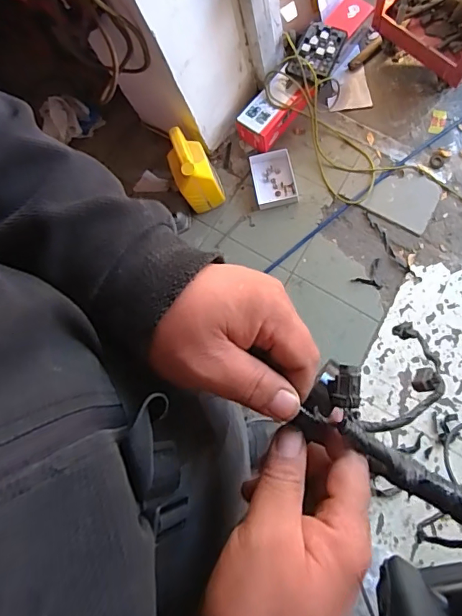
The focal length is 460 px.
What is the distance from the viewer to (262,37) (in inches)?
48.44

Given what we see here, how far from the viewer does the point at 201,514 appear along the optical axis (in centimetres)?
34.3

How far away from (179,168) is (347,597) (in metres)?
1.139

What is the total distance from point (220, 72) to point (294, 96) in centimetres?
30.1

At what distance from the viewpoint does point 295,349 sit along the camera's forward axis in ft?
1.011

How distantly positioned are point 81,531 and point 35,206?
6.84 inches

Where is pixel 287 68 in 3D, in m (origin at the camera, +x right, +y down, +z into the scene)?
(0.182, -0.785, 1.355)

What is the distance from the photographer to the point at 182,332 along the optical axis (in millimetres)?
295

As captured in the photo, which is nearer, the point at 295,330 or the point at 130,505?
the point at 130,505

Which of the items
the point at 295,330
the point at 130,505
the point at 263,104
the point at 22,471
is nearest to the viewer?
the point at 22,471

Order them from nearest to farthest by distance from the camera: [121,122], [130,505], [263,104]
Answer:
[130,505], [263,104], [121,122]

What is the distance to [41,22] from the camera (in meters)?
1.420

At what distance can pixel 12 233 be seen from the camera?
30.2cm

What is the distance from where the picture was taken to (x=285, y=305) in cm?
30.7

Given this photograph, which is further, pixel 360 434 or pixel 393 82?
pixel 393 82

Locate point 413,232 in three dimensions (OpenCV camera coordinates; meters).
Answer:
(0.582, -0.244, 1.397)

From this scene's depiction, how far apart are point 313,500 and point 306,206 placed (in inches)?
48.58

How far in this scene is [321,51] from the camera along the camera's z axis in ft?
4.383

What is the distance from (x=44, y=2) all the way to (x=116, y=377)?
99.9 cm

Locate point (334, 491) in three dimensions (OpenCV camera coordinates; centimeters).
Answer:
(6.7, 10.4, 31.7)

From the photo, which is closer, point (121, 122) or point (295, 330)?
point (295, 330)

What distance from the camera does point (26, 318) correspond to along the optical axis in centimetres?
25.8

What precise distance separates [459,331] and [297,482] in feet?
3.933
